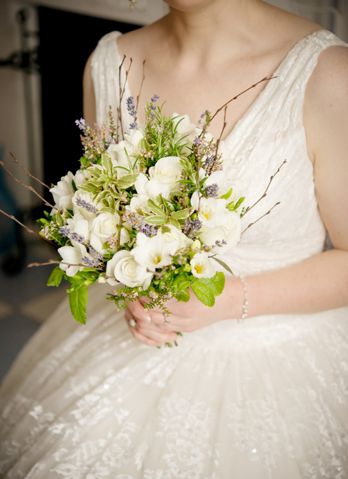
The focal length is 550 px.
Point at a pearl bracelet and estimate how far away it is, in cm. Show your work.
Position in the image: (245, 300)
Opposite edges: (242, 275), (242, 322)
Apparent span = 322 - 275 = 47 px
Real span ≈ 6.0 cm
Distance = focal length * real span / apparent span = 550 * 6.0 / 47 = 70.2 cm
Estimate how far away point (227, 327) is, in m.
0.742
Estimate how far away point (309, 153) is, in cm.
69.9
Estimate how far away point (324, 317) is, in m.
0.759
